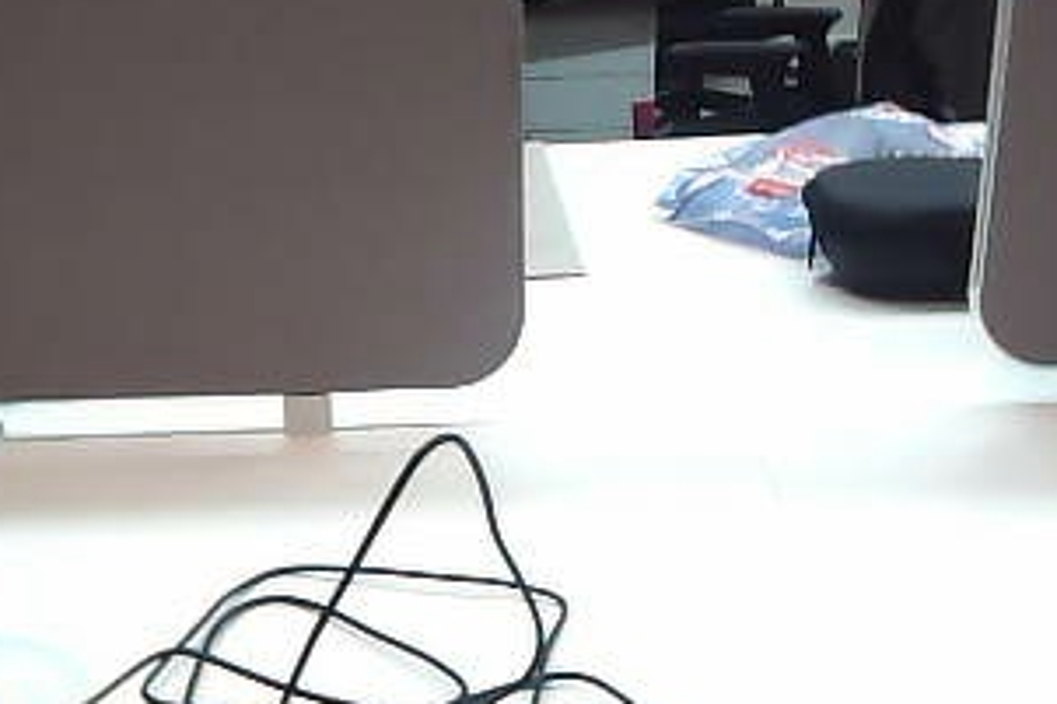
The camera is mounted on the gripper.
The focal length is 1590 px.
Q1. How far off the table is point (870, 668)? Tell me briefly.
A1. Its height is 0.0 cm.

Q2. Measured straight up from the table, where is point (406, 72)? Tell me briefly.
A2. It's 16.0 cm up.

